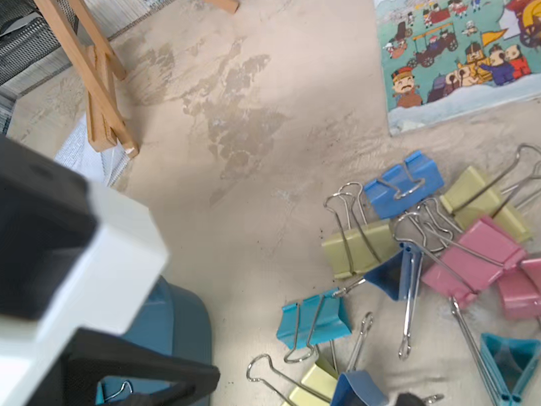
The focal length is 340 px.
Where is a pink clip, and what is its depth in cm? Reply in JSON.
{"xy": [488, 242], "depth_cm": 20.1}
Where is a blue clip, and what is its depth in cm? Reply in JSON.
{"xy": [408, 181], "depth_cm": 24.7}
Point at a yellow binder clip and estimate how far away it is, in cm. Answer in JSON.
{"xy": [358, 248], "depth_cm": 25.1}
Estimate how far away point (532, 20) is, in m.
0.249
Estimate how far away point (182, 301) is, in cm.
28.2
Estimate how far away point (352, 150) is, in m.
0.299
